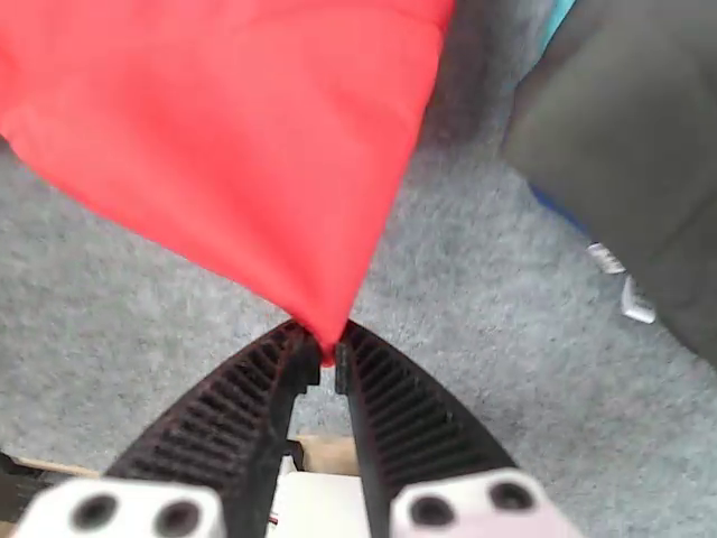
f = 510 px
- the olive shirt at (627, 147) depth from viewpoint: 12.5 centimeters
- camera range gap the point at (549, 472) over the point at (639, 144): 12.6 centimeters
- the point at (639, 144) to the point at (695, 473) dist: 20.6 centimeters
